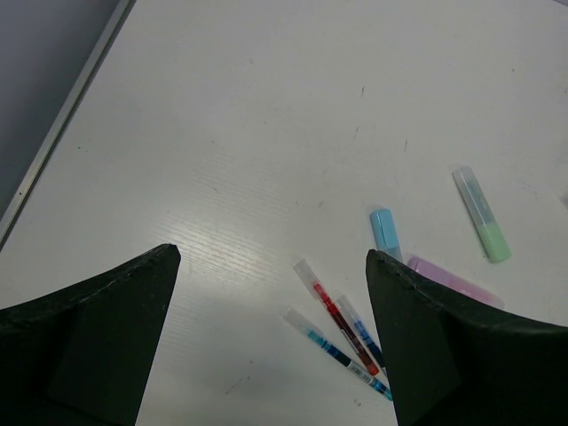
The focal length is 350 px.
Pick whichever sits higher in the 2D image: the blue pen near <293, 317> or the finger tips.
the finger tips

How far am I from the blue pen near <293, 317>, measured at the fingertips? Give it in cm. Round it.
23 cm

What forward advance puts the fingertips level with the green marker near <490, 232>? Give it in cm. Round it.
17 cm

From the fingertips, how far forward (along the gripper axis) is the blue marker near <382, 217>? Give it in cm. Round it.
17 cm

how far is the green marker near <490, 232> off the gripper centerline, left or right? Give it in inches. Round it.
right 10 in

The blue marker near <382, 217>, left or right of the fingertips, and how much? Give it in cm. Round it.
right 11 cm

